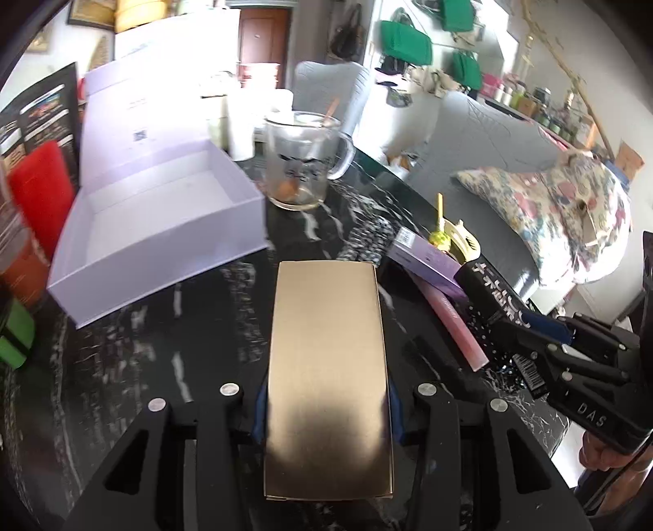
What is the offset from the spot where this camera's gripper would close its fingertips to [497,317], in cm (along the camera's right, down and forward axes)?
(11.9, -0.7, 1.1)

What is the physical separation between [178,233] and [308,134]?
0.499ft

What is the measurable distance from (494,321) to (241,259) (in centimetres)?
22.3

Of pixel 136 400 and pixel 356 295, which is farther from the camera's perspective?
pixel 136 400

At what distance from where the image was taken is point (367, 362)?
0.09 meters

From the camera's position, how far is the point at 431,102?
1.72 m

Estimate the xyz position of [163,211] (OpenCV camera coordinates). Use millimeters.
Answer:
(-208, -84, 268)

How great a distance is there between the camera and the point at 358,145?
6.052ft

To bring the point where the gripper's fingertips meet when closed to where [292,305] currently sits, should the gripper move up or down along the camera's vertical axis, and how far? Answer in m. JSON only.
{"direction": "up", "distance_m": 0.023}

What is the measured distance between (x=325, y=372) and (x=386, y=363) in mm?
24

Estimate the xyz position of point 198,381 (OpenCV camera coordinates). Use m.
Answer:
(-0.090, 0.074, 0.151)

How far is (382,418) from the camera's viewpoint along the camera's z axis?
0.253 feet

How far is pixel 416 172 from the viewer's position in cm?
54.5

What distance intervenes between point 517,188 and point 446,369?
0.34 meters

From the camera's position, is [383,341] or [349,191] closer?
[383,341]

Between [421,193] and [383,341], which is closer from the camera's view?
[383,341]

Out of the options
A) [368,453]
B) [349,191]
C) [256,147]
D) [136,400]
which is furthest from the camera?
[256,147]

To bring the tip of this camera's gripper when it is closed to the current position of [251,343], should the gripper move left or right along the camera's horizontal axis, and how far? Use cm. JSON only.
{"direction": "left", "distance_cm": 5.5}

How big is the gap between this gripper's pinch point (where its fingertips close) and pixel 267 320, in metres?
0.08

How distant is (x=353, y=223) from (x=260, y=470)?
0.27 metres

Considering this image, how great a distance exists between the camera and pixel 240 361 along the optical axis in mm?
167

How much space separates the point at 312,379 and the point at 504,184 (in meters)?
0.43

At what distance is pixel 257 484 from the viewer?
0.362ft

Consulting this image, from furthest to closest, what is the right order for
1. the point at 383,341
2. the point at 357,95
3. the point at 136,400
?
the point at 357,95, the point at 136,400, the point at 383,341

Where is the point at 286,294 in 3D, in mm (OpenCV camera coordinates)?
(-16, 7, 104)

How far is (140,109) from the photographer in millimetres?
257

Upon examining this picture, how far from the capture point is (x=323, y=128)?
0.22 metres
